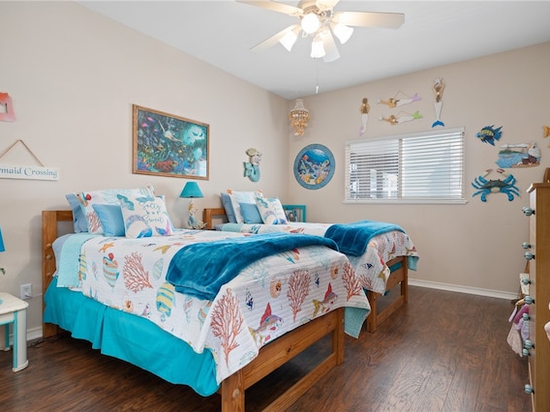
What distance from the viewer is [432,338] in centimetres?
240

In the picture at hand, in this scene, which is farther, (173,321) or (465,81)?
(465,81)

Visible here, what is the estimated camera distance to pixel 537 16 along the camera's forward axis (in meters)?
2.80

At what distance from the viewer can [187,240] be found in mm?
2041

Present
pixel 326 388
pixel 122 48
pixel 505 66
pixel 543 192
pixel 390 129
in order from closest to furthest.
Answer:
pixel 543 192, pixel 326 388, pixel 122 48, pixel 505 66, pixel 390 129

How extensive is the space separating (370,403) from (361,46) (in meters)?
3.22

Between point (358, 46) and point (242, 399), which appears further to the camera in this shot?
point (358, 46)

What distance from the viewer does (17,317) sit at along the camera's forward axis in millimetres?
1871

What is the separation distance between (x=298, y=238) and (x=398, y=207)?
275 cm

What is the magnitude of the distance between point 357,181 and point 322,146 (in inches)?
30.0

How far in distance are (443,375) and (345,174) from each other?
10.0 feet

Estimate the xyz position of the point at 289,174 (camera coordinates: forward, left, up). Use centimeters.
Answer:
(511, -23, 51)

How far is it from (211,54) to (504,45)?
3.13 meters

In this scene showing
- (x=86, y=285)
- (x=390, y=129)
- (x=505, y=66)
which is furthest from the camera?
(x=390, y=129)

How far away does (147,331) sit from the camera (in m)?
1.64

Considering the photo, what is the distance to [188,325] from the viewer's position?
1.40 meters

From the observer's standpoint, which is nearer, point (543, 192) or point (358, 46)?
point (543, 192)

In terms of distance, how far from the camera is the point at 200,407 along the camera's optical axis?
155 centimetres

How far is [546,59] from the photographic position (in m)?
3.26

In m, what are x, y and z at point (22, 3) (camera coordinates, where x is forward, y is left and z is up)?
(2.29, 1.84, 1.48)

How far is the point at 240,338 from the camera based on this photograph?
4.18 ft

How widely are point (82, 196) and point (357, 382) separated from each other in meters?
2.30

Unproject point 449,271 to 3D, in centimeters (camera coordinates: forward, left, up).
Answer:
(378, -209, -78)
